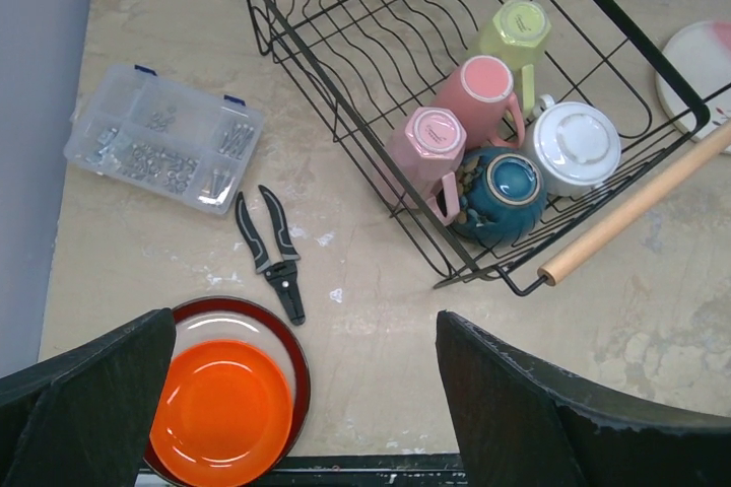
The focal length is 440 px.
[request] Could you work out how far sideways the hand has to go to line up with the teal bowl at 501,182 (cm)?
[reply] right 19.7
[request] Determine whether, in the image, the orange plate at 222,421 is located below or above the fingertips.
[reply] below
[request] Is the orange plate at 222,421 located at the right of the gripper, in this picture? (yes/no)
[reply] no
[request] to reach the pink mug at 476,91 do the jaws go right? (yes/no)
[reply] yes
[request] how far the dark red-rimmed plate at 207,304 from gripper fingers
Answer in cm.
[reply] 37.1
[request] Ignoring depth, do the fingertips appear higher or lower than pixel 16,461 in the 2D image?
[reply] higher
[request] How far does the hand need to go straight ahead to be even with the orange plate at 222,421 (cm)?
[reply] 9.3
